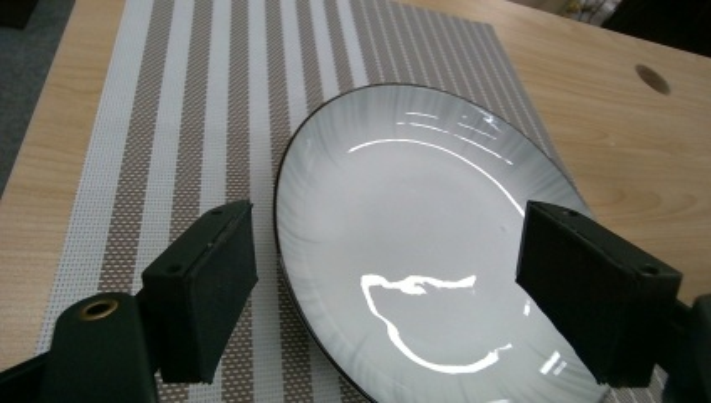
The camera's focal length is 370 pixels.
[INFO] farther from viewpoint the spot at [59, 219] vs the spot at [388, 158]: the spot at [388, 158]
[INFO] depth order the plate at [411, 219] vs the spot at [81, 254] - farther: the plate at [411, 219]
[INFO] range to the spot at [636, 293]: 2.5 inches
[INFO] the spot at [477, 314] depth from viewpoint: 7.2 inches
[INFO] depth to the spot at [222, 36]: 8.8 inches
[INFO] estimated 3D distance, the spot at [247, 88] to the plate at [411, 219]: 4.7 inches
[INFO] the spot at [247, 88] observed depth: 8.3 inches
